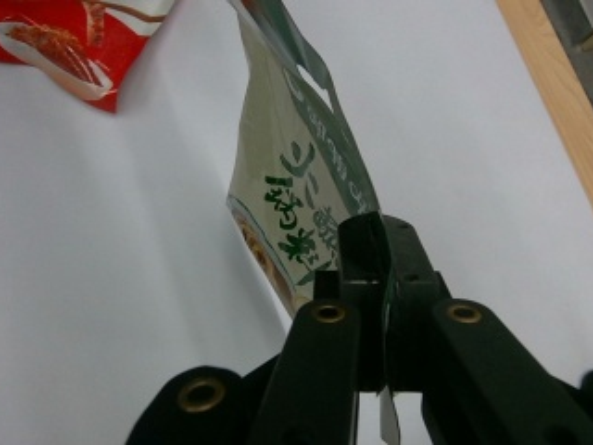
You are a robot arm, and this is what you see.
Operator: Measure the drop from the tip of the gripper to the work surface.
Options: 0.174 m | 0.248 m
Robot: 0.174 m
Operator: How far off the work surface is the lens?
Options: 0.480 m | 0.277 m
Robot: 0.277 m
